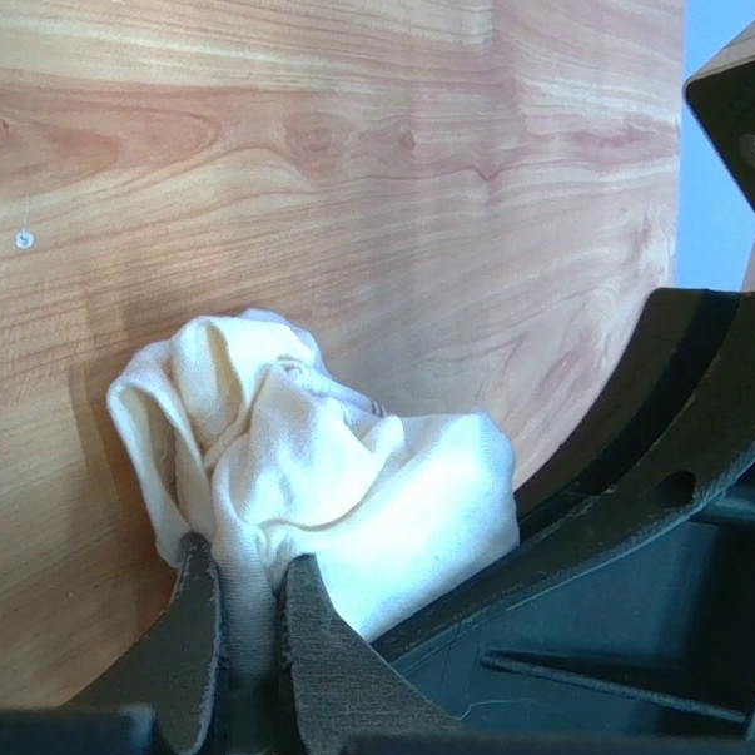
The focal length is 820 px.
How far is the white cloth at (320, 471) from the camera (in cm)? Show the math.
True size ≈ 5.9 cm
Edges: (240, 316), (397, 621)
Size in pixels = √((397 − 240)² + (621 − 316)²) = 343 px
Distance = focal length × true size / size in pixels = 820 × 5.9 / 343 = 14.1 cm
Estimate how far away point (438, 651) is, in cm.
13.8
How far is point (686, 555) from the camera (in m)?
0.145
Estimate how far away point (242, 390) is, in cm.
13.5
